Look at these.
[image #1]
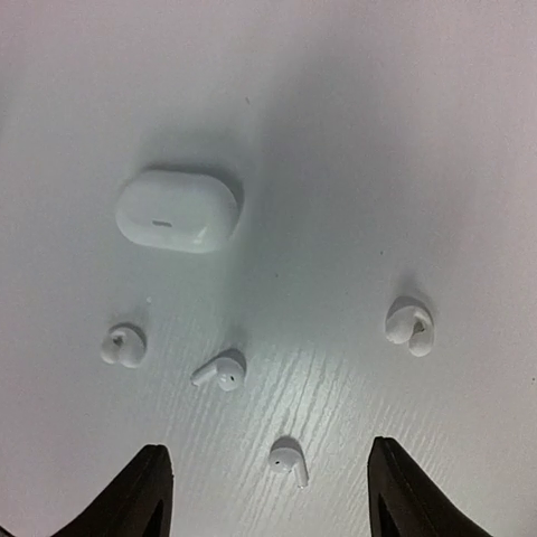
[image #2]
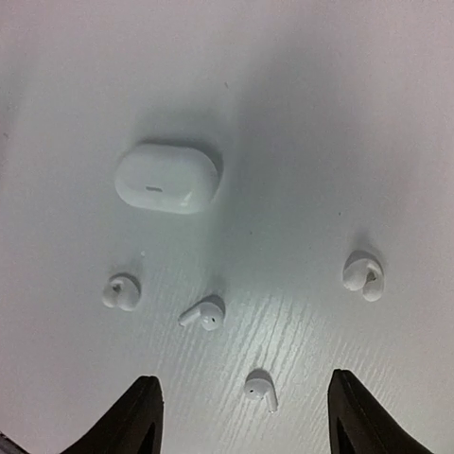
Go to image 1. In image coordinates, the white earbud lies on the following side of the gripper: right.
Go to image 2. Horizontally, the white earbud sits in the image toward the right.
